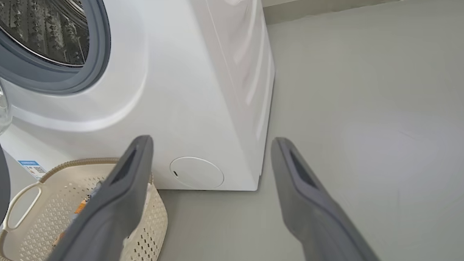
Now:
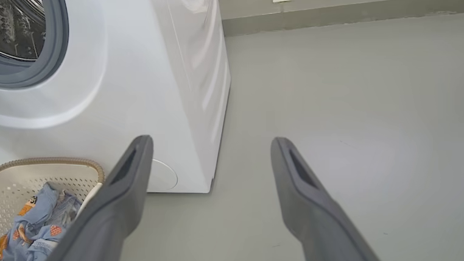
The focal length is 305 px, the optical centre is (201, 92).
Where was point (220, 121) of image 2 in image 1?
[266, 115]
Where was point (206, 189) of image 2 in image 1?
[254, 186]
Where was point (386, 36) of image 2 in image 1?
[451, 12]
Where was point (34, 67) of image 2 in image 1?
[81, 73]
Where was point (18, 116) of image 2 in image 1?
[70, 119]
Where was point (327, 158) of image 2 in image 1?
[386, 152]
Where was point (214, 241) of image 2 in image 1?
[266, 240]
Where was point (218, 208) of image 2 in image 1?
[268, 206]
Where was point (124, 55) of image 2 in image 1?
[165, 57]
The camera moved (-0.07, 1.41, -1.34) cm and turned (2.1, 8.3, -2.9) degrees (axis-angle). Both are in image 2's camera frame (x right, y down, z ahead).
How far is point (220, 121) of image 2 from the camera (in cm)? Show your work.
Same point in image 1: (266, 115)
Lens distortion: small
Corrected for the turn = (266, 115) rotated by (-2.1, -8.3, 2.9) degrees = (220, 128)
Disparity in y = 128 − 121 = 7 px, too small to triangulate
Depth by eye ≈ 71.4 cm
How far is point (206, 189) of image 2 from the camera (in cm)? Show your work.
Same point in image 1: (254, 186)
Lens distortion: small
Corrected for the turn = (254, 186) rotated by (-2.1, -8.3, 2.9) degrees = (205, 198)
Disparity in y = 198 − 189 = 9 px, too small to triangulate
Depth by eye ≈ 57.0 cm
